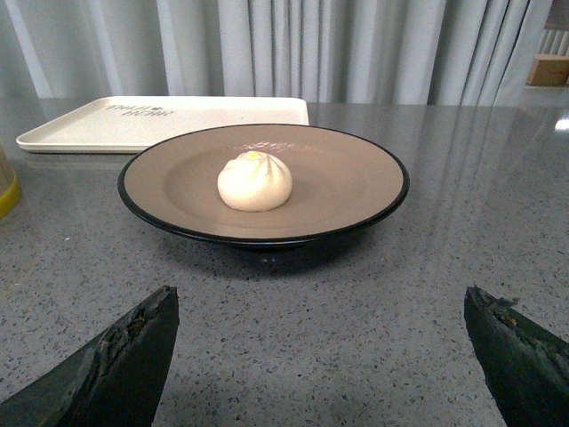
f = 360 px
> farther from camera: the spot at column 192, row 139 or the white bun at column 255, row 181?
The spot at column 192, row 139 is the more distant one.
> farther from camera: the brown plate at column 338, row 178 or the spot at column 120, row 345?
The brown plate at column 338, row 178 is the more distant one.
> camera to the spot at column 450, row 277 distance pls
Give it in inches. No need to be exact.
The spot at column 450, row 277 sits about 9 in away.
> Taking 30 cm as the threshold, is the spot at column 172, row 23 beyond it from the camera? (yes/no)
Yes
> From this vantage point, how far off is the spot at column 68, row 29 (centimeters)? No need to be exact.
Maybe 68 cm.
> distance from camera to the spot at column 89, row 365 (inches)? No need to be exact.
Approximately 3 in.
